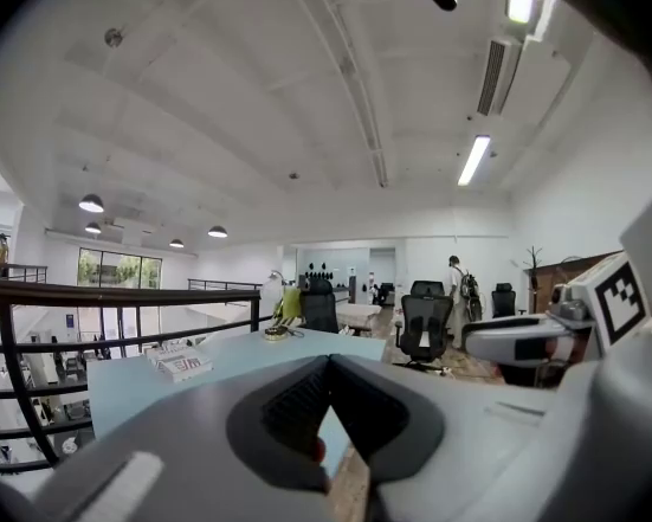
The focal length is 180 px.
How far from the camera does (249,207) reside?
17.598 ft

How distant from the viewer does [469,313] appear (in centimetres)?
281.5

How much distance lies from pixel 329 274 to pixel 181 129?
471.5 centimetres

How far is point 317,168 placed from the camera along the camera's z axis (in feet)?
12.117

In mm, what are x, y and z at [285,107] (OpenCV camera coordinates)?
(-589, -2318, 2177)

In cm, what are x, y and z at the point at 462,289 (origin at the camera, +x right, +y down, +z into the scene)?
(272.4, 54.6, 304.8)

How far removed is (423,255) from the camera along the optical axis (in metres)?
3.598

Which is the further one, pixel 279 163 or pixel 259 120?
pixel 279 163

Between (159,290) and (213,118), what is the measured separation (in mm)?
3117

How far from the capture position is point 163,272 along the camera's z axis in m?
4.738

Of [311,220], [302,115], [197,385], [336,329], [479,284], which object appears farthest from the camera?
[311,220]

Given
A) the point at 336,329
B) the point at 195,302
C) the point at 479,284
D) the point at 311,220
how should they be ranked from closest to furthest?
the point at 195,302, the point at 336,329, the point at 479,284, the point at 311,220

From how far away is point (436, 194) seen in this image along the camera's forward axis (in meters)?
3.595

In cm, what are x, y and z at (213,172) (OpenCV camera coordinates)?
(-257.4, -207.6, 348.3)

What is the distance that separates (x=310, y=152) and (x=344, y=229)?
1.877 metres

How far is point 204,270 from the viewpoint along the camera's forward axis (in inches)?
223.41

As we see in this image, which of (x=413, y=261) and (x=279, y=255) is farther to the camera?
(x=279, y=255)

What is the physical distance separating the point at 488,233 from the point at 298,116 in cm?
434.0

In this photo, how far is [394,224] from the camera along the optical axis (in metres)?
3.838

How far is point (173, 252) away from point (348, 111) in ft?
21.801

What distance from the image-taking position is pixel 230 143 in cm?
280.2

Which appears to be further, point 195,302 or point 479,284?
point 479,284

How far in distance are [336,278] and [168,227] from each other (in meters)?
6.252
